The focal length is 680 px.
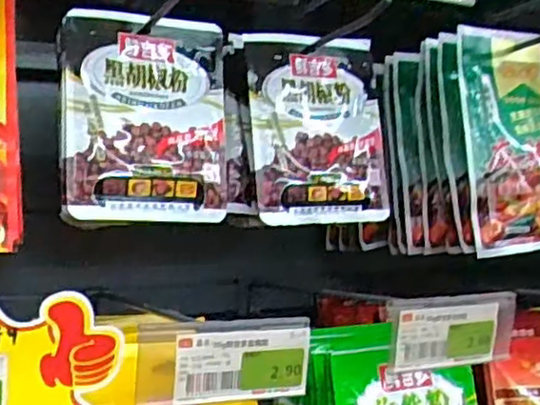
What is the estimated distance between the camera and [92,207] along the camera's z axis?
481 millimetres

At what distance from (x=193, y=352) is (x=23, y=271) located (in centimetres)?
36.3

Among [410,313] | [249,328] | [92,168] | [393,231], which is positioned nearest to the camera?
[249,328]

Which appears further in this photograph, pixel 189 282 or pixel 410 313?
pixel 189 282

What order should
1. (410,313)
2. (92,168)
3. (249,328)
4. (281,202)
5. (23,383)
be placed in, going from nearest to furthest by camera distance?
1. (23,383)
2. (249,328)
3. (410,313)
4. (92,168)
5. (281,202)

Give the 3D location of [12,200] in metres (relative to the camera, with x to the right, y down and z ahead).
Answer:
(-0.150, -0.001, 0.392)

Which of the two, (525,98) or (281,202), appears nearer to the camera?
(281,202)

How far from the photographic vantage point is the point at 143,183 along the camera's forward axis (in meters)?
0.500

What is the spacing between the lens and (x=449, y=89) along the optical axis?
60.5 centimetres

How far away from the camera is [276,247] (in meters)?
0.770

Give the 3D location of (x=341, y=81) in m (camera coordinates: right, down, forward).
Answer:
(0.062, -0.105, 0.590)

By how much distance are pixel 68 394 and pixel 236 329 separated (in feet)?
0.321

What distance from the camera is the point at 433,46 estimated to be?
2.021ft

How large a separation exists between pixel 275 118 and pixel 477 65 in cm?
19.0

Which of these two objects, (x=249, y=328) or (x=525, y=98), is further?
(x=525, y=98)

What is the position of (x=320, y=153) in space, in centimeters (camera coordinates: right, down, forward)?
(4.2, -4.1, 57.0)

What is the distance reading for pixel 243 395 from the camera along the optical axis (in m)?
0.388

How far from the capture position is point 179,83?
0.529m

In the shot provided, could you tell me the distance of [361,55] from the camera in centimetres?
60.5

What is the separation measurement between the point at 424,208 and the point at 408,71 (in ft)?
0.437

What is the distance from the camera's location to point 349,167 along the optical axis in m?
0.583

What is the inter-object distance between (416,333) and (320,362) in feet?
0.250

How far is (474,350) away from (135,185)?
263 millimetres
